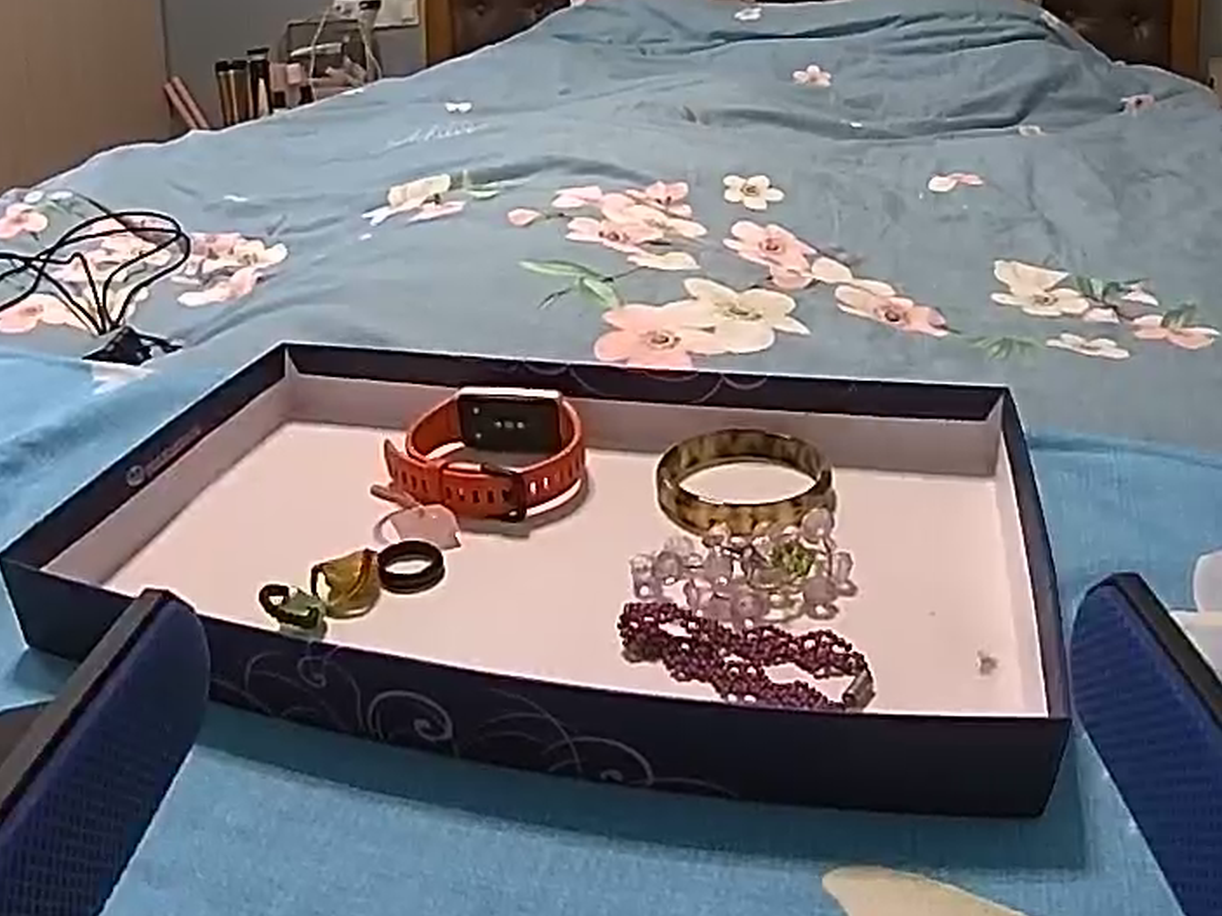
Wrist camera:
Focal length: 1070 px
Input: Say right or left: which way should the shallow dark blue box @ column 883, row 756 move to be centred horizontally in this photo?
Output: Left
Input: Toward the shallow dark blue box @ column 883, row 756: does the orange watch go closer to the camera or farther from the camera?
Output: Closer
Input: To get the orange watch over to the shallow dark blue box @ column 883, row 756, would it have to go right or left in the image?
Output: Right
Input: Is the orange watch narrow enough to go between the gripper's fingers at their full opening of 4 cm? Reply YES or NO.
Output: NO
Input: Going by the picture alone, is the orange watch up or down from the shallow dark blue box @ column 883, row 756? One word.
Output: Up
